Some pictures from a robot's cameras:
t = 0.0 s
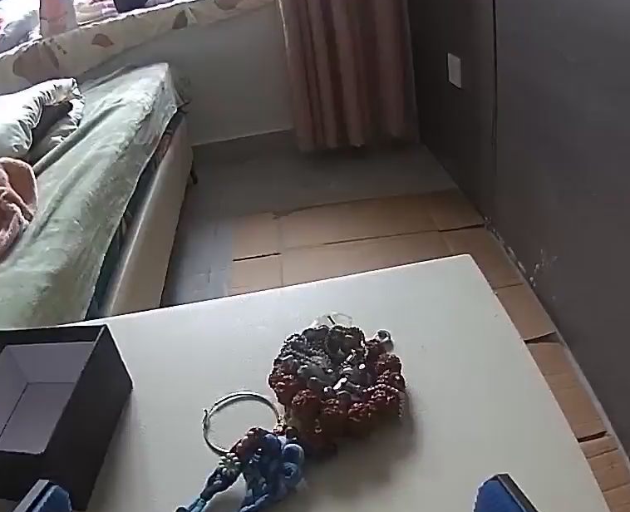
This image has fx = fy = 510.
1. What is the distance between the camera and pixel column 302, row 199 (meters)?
around 1.60 meters
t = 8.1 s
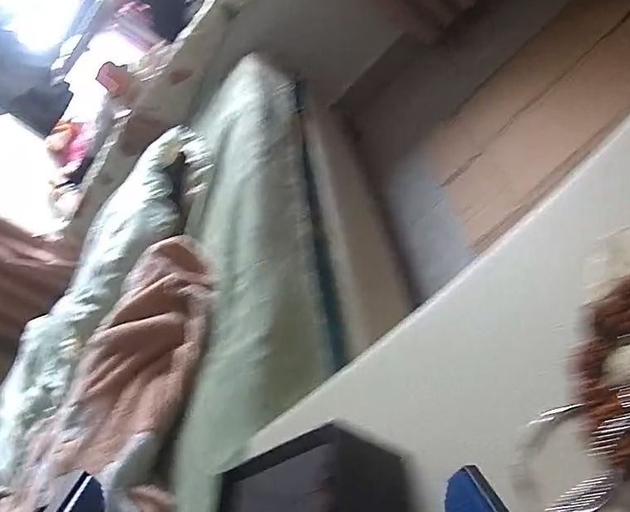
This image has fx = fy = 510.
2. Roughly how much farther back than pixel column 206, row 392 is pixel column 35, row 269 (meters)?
around 1.40 meters
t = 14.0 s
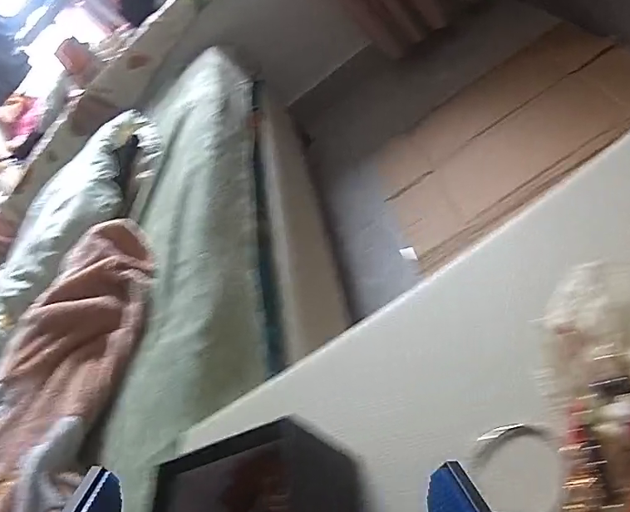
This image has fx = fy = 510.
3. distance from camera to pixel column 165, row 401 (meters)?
around 0.44 meters
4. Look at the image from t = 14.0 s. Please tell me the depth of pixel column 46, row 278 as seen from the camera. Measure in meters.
around 0.82 meters
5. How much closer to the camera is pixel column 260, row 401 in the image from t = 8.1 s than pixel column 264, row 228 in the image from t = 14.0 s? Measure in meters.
0.40 meters
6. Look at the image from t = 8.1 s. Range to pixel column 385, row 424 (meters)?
around 0.29 meters
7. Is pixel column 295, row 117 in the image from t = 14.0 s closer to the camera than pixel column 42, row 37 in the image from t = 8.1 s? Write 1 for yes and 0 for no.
1
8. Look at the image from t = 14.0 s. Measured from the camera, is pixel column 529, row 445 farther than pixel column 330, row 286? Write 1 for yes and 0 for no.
0
